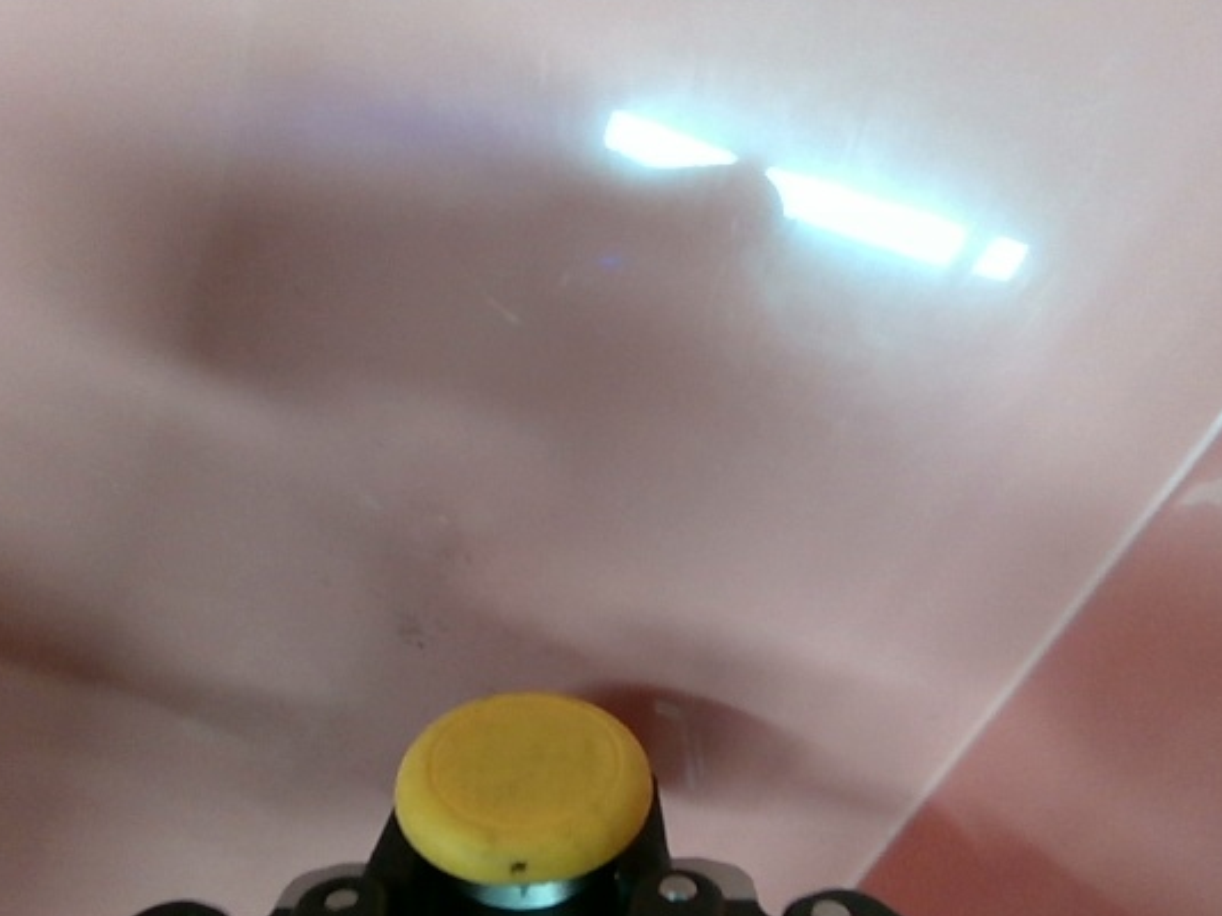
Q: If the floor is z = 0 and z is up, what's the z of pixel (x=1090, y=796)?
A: It's 0.028 meters up.
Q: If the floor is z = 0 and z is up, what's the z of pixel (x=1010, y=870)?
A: Its height is 0.026 meters.
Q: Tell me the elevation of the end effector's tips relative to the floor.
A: I'd estimate 0.016 meters.
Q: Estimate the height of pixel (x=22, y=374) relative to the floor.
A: Its height is 0.000 meters.
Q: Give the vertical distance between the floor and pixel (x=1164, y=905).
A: It's 0.047 meters up.
